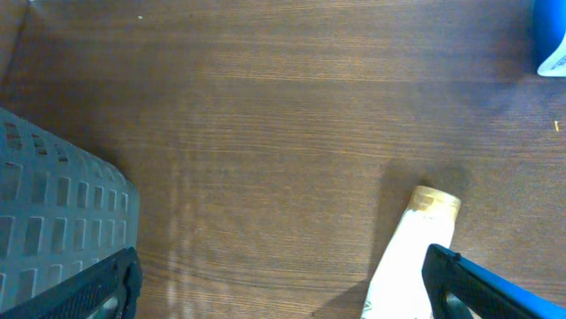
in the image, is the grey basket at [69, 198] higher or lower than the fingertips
higher
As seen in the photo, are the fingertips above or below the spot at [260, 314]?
above
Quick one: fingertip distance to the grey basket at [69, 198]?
~23.6 cm
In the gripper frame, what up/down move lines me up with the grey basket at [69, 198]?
6.5 cm down
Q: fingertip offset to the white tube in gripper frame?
12.0 cm right / 18.7 cm down / 13.5 cm forward
